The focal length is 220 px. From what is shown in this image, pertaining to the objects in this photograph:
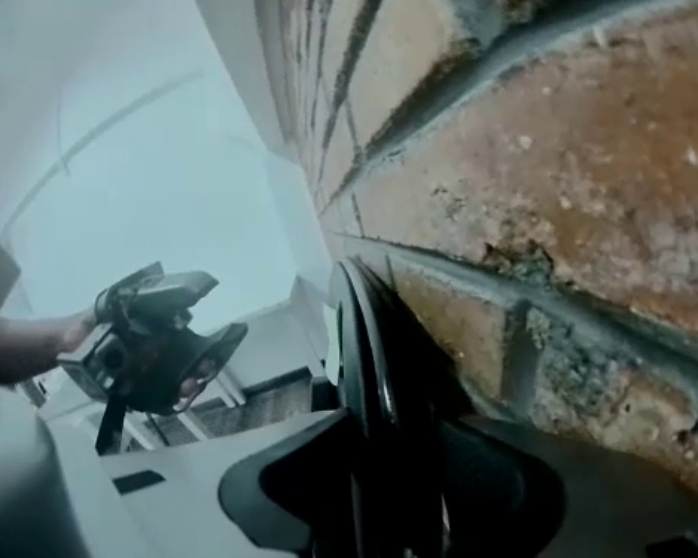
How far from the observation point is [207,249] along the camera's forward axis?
46.09 inches

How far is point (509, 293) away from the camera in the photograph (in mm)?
53

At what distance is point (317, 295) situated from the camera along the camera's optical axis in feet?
4.195

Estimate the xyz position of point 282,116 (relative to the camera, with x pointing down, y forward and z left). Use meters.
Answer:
(-0.637, 0.802, 0.281)

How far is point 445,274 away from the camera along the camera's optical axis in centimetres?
8.5

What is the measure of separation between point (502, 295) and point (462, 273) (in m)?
0.020

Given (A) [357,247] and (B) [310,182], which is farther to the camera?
(B) [310,182]

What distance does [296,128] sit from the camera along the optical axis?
0.670m

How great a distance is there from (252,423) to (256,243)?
1.111m

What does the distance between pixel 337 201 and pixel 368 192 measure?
17.5 centimetres

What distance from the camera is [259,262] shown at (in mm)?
1215

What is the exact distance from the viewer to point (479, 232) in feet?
0.194

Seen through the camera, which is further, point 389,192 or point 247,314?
point 247,314

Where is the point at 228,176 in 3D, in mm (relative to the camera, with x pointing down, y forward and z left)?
(-539, 1111, 642)

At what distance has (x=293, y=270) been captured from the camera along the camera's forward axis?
48.57 inches

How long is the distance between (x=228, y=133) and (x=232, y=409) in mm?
1721

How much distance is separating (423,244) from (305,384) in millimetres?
1597

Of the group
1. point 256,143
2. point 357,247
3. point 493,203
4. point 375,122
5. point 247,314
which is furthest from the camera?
point 256,143

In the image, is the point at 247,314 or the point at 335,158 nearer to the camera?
the point at 335,158

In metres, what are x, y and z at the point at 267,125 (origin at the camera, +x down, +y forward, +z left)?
(-0.612, 0.821, 0.344)

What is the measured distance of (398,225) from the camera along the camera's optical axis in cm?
12.1

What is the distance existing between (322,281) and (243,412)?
1.076 m

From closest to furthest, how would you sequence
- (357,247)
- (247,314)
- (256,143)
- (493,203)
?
1. (493,203)
2. (357,247)
3. (247,314)
4. (256,143)
